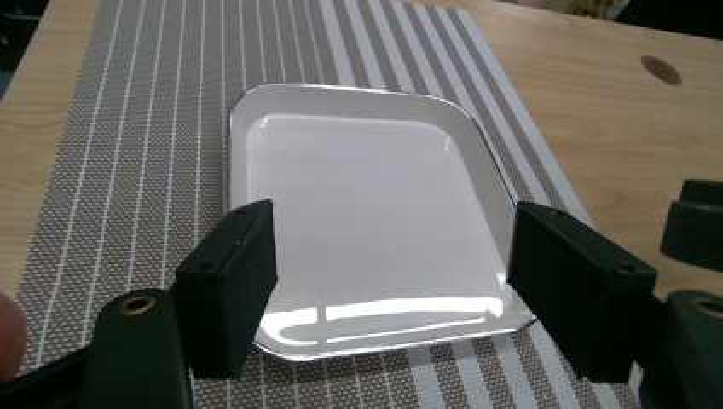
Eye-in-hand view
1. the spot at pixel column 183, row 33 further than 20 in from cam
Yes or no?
No.
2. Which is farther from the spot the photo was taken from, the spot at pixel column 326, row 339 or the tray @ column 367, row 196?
The tray @ column 367, row 196.
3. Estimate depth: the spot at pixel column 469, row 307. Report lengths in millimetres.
186 mm.
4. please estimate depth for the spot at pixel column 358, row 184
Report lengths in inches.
8.3 in.
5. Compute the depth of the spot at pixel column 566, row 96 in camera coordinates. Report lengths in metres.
0.321 m.
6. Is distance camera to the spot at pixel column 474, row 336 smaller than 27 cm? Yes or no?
Yes.
